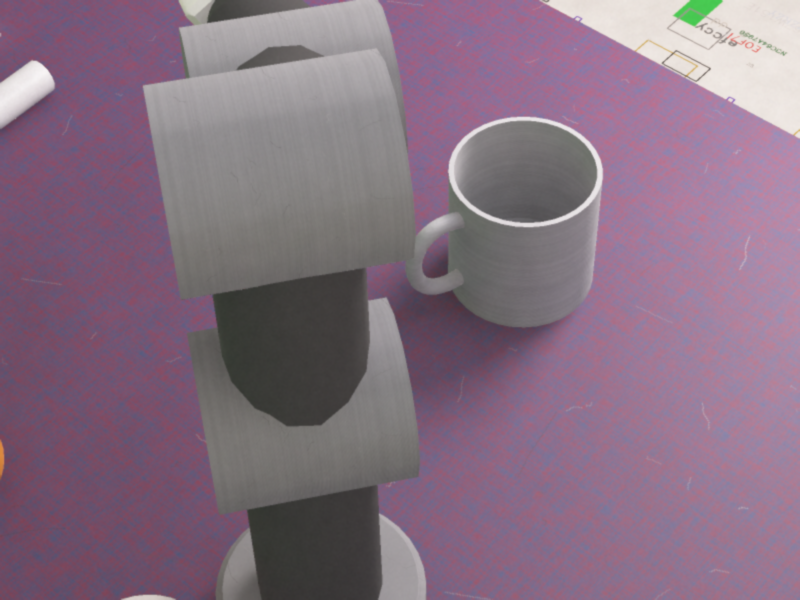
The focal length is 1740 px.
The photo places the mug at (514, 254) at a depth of 101.6 centimeters.
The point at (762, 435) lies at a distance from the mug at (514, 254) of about 17.8 centimeters.
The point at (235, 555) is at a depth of 92.4 centimeters.
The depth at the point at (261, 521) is 82.4 centimeters.
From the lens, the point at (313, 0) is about 126.7 centimeters away.
